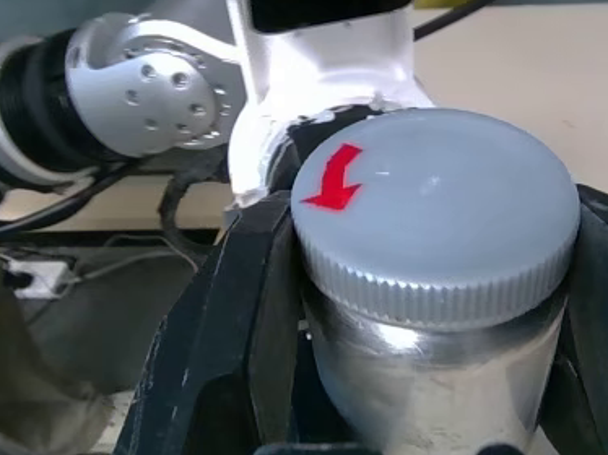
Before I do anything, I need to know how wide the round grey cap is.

Approx. 51 mm

